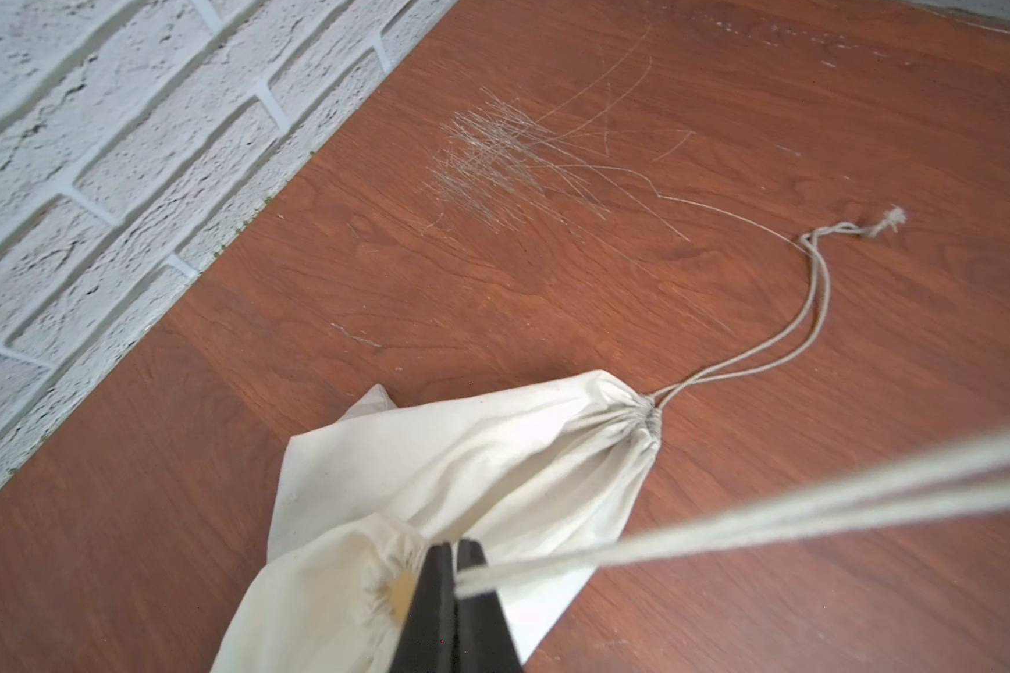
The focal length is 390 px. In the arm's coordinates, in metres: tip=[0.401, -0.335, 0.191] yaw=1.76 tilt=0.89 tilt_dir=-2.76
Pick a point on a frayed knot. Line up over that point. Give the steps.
Frayed knot: pixel (887, 220)
Where the gripper would land: (506, 533)
Offset right in the image ≈ 0.265 m
Offset up in the image ≈ 0.182 m
Image right, in the arm's axes = (cos(yaw), sin(yaw)) = (cos(1.76), sin(1.76)) = (-0.188, 0.982)
Image up, in the arm's axes = (-sin(yaw), cos(yaw)) = (-0.982, -0.188)
Move = offset right · image right + offset up · image up = 0.265 · (-0.188, 0.982) + 0.182 · (-0.982, -0.188) = (-0.229, 0.226) m
Goal = tip + move = (0.401, -0.335) + (-0.229, 0.226) = (0.172, -0.109) m
Distance to move = √((-0.229)² + 0.226²) = 0.322 m
Lined up already (within 0.02 m)? 0.322 ≥ 0.02, so no
